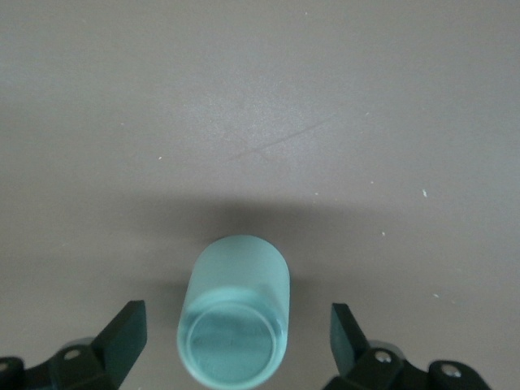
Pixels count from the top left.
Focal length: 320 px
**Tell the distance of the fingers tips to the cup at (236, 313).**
1.3 centimetres

